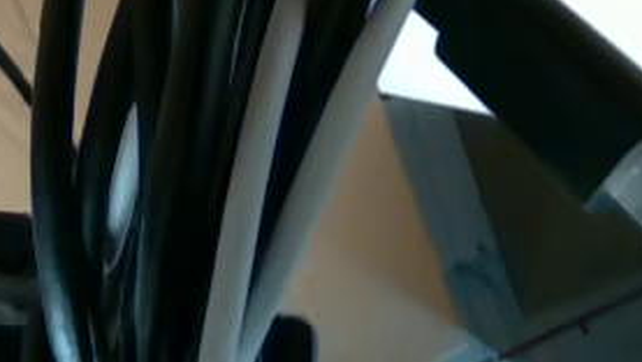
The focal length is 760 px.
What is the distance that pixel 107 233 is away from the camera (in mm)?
91

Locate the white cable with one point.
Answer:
[327, 149]

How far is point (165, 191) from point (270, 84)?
16mm

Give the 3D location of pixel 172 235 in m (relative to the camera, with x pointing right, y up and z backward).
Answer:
(-0.016, -0.006, -0.081)

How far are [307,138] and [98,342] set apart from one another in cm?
3.6

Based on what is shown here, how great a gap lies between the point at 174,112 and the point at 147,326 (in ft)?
0.078

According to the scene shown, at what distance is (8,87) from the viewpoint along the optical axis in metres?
0.952

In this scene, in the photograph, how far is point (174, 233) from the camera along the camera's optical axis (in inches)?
3.20

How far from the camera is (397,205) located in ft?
3.688

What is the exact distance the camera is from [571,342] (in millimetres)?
2976

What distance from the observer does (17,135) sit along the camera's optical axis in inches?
38.29

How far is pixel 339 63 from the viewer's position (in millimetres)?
87

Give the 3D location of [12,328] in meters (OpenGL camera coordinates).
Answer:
(-0.082, -0.040, -0.191)

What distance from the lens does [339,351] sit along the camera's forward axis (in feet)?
3.771
